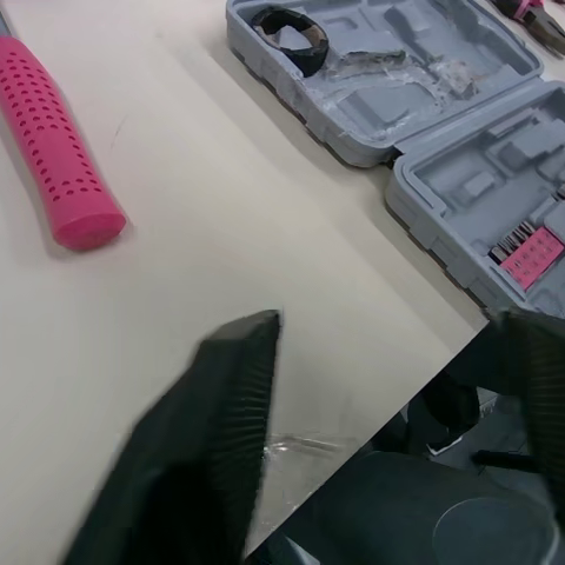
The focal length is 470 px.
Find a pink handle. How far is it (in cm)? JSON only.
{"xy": [84, 214], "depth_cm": 16.1}
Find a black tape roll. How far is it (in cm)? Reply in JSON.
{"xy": [261, 24], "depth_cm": 25.6}
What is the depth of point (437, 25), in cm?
33.4
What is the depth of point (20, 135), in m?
0.17
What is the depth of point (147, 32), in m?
0.24
